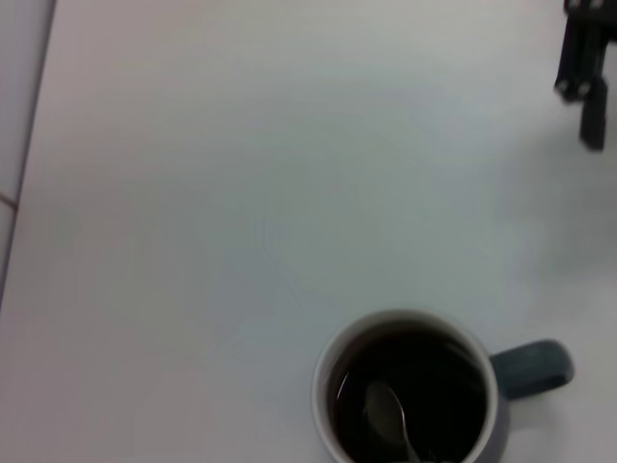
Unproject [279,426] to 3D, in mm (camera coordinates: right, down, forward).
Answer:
(-17, 115, 348)

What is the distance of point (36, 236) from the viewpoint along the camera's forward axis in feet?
1.489

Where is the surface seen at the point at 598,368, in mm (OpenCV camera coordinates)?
(152, 72, 316)

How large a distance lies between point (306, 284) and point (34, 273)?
0.211 m

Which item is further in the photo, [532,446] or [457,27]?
[457,27]

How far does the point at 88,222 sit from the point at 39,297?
0.211 feet

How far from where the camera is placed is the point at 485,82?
15.91 inches

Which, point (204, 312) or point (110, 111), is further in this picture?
point (110, 111)

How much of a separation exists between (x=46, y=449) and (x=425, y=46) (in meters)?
0.376

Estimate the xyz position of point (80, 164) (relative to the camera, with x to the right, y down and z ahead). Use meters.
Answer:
(-0.182, -0.053, 0.471)

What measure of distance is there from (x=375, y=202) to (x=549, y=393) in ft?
0.499

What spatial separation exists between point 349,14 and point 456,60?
96mm

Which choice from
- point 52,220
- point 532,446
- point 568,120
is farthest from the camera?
point 52,220

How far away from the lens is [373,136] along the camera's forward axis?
1.345ft

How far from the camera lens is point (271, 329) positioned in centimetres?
37.4

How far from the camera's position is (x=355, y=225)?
38.6 centimetres

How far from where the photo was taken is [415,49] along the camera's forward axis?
0.430m

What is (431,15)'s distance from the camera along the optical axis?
1.440 ft

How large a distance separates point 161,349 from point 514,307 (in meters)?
0.222

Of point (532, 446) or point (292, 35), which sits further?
point (292, 35)

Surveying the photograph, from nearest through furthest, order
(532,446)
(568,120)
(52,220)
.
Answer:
(532,446) < (568,120) < (52,220)

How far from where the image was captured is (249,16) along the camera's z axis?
487 millimetres

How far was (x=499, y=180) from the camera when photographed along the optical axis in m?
0.373
